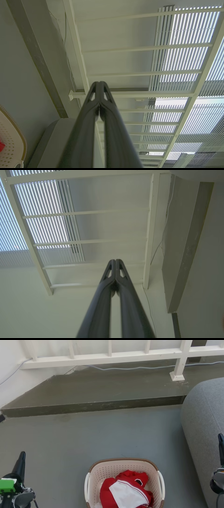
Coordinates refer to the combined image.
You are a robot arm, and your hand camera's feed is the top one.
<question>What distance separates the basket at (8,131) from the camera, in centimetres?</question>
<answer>Roughly 38.9 centimetres.</answer>
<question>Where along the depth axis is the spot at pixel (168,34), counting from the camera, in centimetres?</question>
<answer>I'd say 85.9 centimetres.</answer>
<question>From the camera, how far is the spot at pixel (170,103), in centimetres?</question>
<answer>Estimated at 114.9 centimetres.</answer>
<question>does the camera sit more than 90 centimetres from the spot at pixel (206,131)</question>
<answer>Yes.</answer>
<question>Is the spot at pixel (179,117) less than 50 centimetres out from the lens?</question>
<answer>No.</answer>
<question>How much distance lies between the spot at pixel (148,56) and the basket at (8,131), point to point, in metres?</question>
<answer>Straight line: 1.046 metres.</answer>
